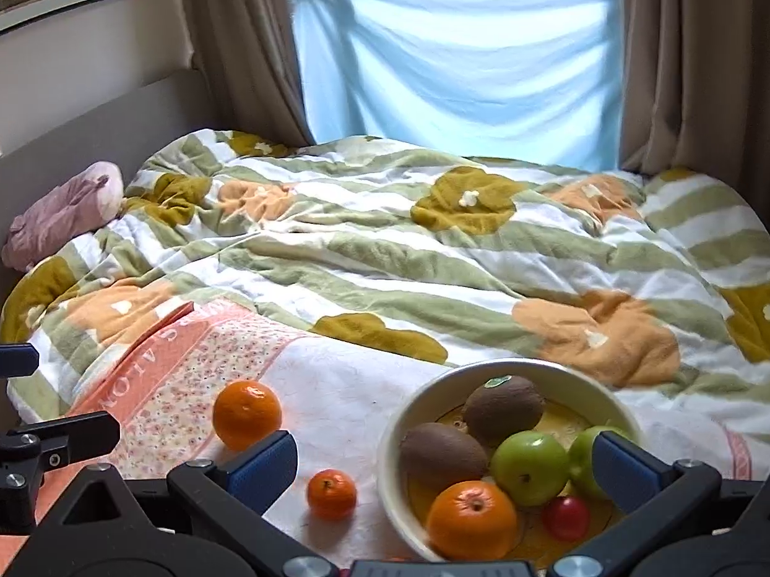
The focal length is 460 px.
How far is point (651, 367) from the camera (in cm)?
65.7
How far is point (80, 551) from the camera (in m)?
0.047
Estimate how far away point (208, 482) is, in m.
0.080
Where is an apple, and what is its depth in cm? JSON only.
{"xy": [528, 465], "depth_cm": 29.4}
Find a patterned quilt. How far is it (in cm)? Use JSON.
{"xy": [658, 287], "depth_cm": 76.6}
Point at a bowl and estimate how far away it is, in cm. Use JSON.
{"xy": [562, 384], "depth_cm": 38.4}
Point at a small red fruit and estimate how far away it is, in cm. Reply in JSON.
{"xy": [566, 513], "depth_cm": 28.5}
